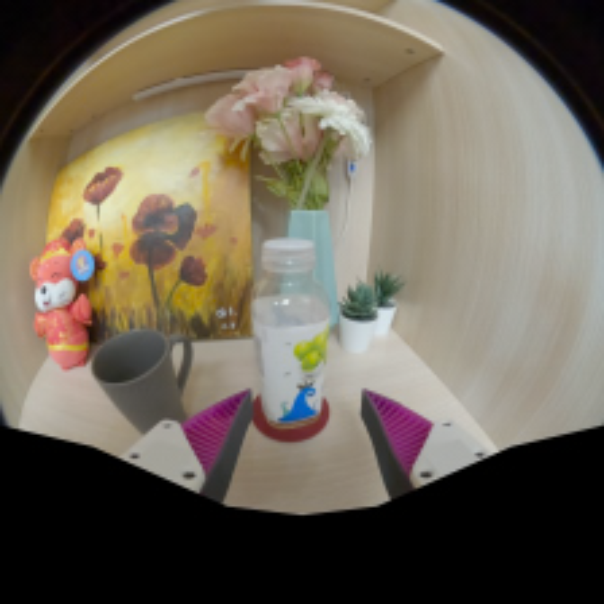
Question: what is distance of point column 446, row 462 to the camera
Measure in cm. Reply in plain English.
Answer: Estimated at 6.1 cm.

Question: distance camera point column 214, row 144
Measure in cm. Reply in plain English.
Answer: Somewhere near 29.8 cm.

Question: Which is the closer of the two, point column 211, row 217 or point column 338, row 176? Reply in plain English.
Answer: Going with point column 211, row 217.

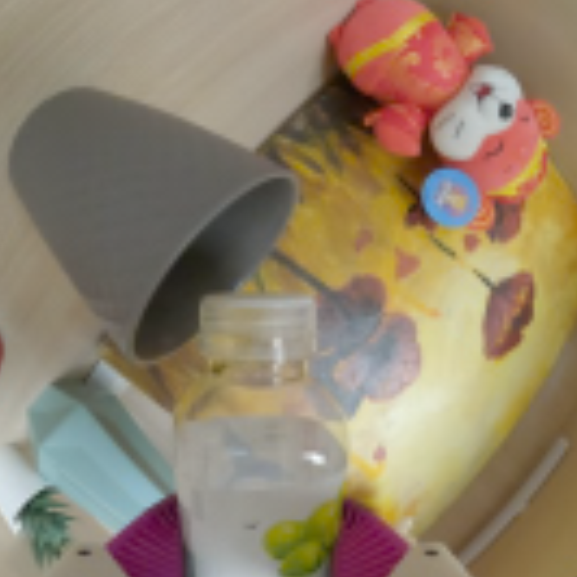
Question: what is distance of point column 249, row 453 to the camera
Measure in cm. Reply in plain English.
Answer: Estimated at 9.4 cm.

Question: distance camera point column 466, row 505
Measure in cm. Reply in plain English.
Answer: Somewhere near 38.5 cm.

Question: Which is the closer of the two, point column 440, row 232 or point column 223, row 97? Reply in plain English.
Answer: Going with point column 223, row 97.

